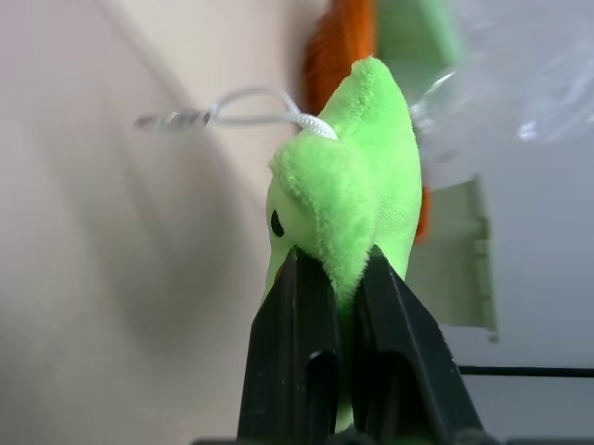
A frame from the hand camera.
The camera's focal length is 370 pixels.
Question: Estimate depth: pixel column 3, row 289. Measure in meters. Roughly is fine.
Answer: It's 0.10 meters away.

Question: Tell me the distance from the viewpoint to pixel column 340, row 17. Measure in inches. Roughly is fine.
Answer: Looks like 11 inches.

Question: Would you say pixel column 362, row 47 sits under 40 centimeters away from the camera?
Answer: Yes

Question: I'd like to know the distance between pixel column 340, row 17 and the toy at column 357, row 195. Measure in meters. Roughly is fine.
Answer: Around 0.27 meters, point to point.

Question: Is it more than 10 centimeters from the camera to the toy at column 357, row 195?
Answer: No

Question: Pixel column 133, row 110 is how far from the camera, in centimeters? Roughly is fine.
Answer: 15 centimeters, roughly.

